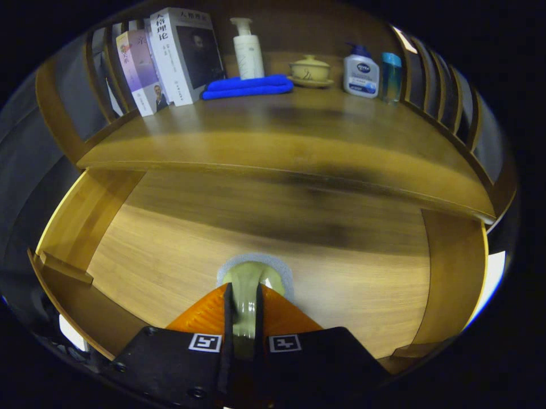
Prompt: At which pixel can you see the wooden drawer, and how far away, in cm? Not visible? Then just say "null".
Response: <176, 239>, 19.9 cm

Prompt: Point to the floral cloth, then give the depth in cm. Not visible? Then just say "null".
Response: null

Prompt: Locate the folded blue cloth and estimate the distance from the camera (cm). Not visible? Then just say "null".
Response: <247, 86>, 21.9 cm

